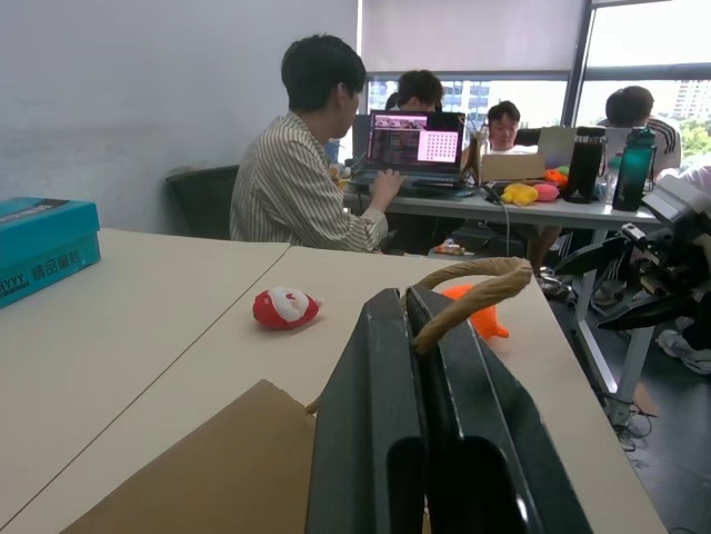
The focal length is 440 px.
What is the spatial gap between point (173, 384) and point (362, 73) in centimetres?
87.2

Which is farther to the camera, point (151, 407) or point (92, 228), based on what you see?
point (92, 228)

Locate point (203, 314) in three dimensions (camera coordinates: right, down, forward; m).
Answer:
(-0.193, 0.058, 0.557)

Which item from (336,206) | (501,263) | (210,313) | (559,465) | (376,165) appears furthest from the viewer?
(376,165)

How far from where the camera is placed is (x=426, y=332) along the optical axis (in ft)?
0.24

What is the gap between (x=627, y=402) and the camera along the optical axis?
4.186 feet

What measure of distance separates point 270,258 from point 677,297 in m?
0.58

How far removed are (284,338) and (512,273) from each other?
45.0 centimetres

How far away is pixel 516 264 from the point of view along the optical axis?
8.6 centimetres

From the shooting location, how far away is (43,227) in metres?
0.61

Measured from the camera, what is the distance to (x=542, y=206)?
3.818 ft

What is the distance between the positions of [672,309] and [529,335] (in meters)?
0.17

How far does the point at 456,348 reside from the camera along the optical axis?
0.228 feet

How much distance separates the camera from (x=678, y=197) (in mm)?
365

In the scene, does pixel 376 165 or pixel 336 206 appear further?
pixel 376 165

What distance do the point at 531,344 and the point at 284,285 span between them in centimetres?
34.7

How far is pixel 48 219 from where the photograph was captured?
61.0 cm

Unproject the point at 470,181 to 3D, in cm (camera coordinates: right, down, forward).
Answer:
(34.6, -26.1, 131.7)

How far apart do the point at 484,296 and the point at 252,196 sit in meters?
0.96

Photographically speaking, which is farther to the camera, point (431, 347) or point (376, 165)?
point (376, 165)

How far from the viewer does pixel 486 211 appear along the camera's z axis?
3.847ft

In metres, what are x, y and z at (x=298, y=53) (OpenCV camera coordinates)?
(-0.130, -0.488, 0.990)

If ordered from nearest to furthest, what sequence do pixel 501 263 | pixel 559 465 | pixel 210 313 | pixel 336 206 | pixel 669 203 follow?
pixel 559 465, pixel 501 263, pixel 669 203, pixel 210 313, pixel 336 206
